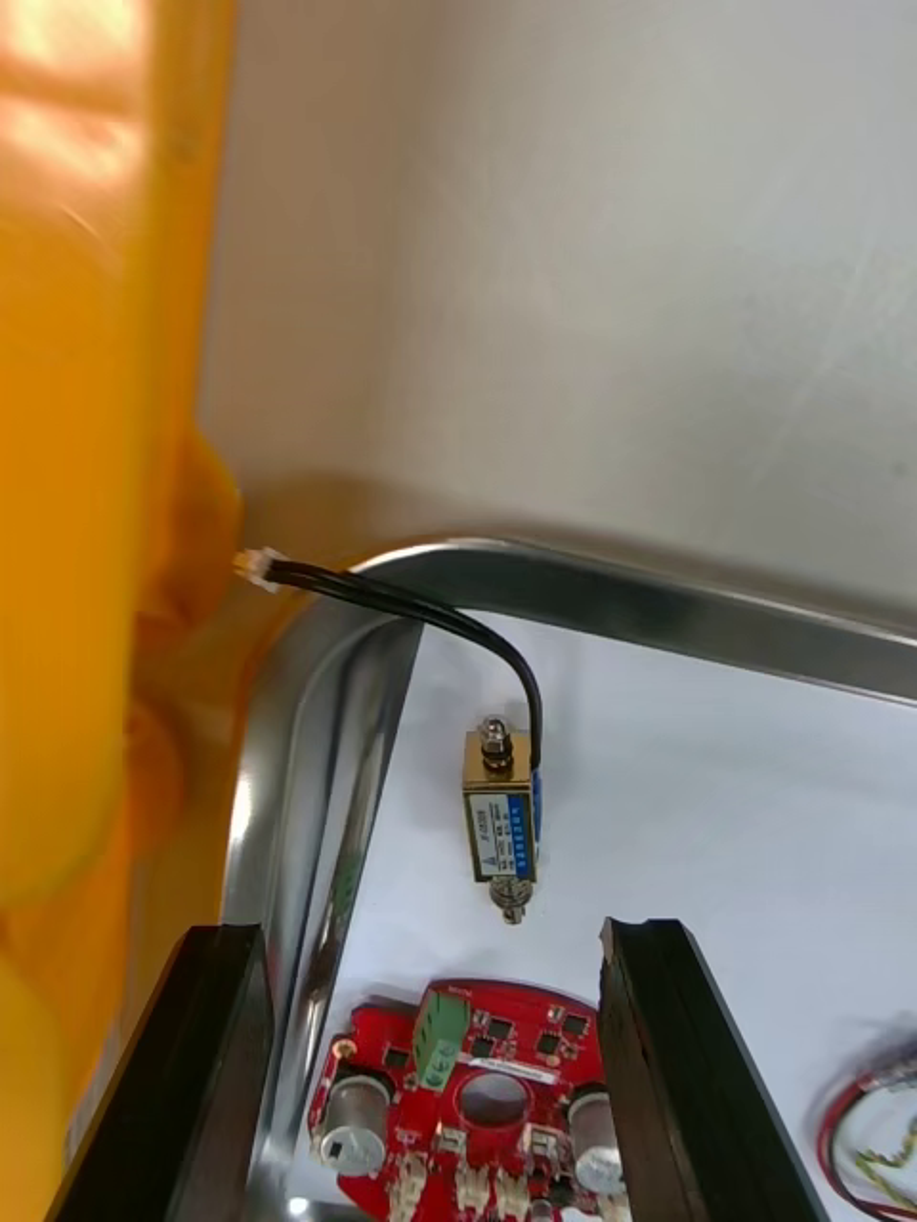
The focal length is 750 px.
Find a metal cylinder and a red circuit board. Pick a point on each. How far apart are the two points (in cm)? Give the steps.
Metal cylinder: pixel (354, 1131), depth ≈ 18.0 cm
Red circuit board: pixel (554, 1051), depth ≈ 19.1 cm
Gap in the image plane ≈ 5.2 cm
Depth gap = 19.1 - 18.0 = 1.1 cm
Distance = √(gap in the image plane² + depth gap²) = √(5.2² + 1.1²) = 5.3 cm
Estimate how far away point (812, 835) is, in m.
0.165
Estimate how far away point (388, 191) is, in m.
0.119
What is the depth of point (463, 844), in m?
0.170
